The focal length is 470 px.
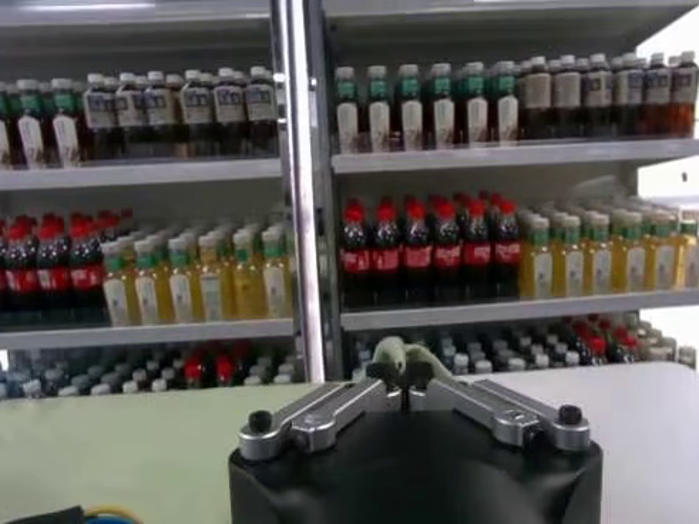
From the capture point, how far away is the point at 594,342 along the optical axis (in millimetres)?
1098

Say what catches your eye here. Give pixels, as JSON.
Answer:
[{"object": "shirt", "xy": [386, 349]}]

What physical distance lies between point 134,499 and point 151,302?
31.32 inches

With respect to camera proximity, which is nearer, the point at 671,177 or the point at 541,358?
the point at 541,358

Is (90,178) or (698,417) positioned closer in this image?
(698,417)

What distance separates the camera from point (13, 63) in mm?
1359

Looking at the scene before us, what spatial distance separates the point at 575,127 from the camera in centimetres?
106.7

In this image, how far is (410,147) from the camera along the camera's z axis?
3.525 feet

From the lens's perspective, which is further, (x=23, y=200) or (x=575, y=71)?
(x=23, y=200)

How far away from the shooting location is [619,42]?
1.29 meters

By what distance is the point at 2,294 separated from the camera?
1.13 meters

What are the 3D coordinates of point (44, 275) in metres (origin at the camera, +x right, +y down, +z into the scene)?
(-0.680, 0.031, 1.111)

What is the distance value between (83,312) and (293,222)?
0.57 m

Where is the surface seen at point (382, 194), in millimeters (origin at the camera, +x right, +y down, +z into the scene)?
(99, -198, 1385)

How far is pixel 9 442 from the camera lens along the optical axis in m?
0.48

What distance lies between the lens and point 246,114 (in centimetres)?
109.8

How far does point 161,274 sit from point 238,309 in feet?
0.63

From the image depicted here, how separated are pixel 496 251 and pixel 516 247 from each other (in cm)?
4.7
